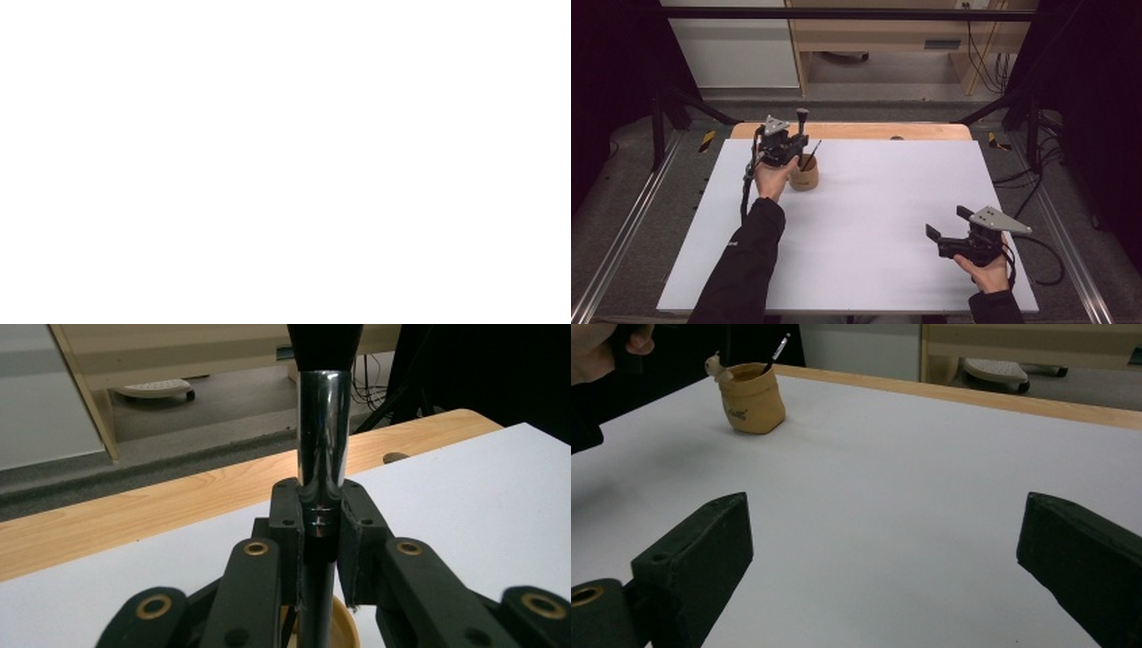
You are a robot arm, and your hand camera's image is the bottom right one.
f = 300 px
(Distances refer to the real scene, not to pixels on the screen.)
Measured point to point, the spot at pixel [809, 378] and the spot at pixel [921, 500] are 44.0 cm apart.
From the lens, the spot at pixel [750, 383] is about 37.0 cm away.
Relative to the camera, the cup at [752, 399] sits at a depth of 38.4 cm.
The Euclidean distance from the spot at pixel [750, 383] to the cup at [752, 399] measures 2.2 cm.
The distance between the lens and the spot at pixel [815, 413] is 45.2 cm.
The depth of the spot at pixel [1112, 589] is 6.5 cm.
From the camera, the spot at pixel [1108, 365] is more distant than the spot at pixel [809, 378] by 50.8 cm.
